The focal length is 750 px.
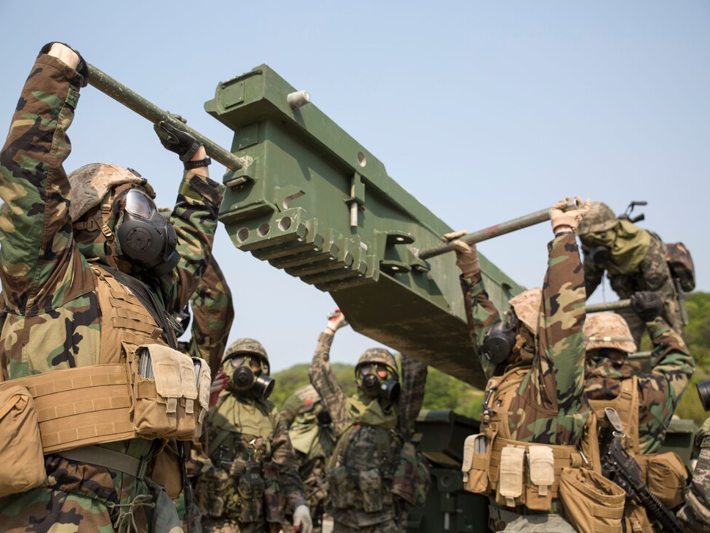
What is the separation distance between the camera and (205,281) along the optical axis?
212 inches

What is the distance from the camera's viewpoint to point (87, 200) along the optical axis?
3321mm

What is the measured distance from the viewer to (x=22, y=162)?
2846mm

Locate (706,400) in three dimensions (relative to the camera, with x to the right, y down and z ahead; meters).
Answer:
(2.37, 0.90, 5.07)

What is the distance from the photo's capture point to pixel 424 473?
26.9 feet

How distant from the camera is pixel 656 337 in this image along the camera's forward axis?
6433 millimetres

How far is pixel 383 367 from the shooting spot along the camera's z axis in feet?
28.9

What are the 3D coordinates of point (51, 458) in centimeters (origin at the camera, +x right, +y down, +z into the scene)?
(-112, 71, 277)

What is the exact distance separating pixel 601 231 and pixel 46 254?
577 cm

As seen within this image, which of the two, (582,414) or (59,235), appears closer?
(59,235)

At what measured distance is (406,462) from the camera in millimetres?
8153

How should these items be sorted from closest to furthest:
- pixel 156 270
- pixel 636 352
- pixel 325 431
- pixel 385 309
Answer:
pixel 156 270
pixel 385 309
pixel 636 352
pixel 325 431

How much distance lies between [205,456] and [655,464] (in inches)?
142

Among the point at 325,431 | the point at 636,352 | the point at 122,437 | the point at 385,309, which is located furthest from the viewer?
the point at 325,431

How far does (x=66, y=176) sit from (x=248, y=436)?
4.53m

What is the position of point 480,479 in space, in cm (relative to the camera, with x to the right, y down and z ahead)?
(77, 131, 462)

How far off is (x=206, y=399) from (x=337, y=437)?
6.46 meters

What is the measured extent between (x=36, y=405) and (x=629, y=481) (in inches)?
159

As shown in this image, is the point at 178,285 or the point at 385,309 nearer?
the point at 178,285

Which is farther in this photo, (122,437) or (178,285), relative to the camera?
(178,285)

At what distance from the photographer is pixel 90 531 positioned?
9.04 ft

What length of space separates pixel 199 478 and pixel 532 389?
3.23 m

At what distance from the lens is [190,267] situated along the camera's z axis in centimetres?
384
